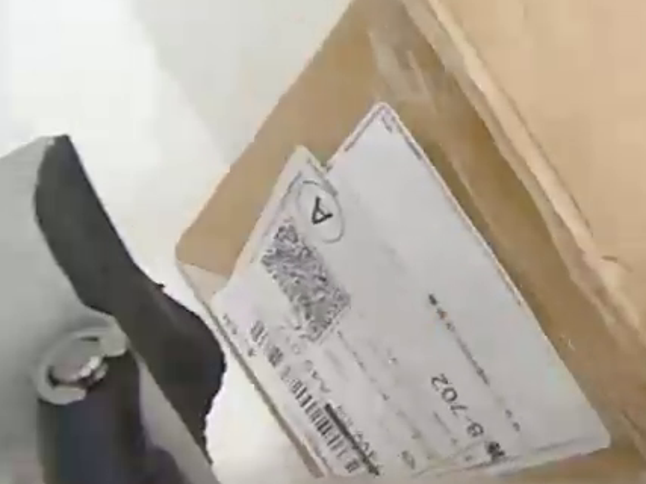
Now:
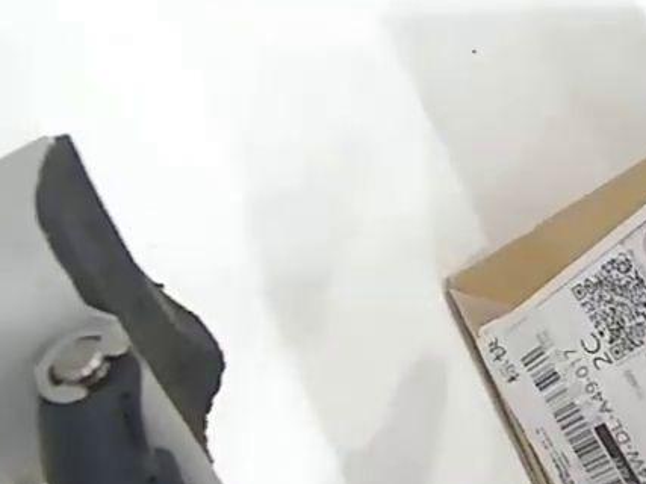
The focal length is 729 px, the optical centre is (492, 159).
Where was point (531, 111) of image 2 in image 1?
[319, 17]
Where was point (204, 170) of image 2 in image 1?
out of view
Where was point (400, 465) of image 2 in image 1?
hidden
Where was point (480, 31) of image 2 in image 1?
out of view
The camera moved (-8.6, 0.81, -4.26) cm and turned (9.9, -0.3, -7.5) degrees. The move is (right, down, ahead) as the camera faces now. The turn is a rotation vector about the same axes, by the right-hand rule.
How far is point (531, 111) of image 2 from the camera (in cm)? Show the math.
Match in image 1: (319, 17)
Lens distortion: small
Without the rotation = (319, 17) rotated by (-9.9, 0.3, 7.5) degrees = (338, 124)
Parallax in x = 338 - 531 = -193 px
Pixels from centre = 338 - 492 = -154 px
Depth = (focal length * move right - pixels from centre * move ahead) / parallax = (729 * (-8.6) - (-154) * (-4.26)) / (-193) = (-6269.4 - 656.04) / (-193) = -6925.44 / (-193) = 35.9 cm
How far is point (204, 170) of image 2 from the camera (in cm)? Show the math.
Match in image 1: out of view, so can't triangulate
Estimated depth ≈ 23.4 cm
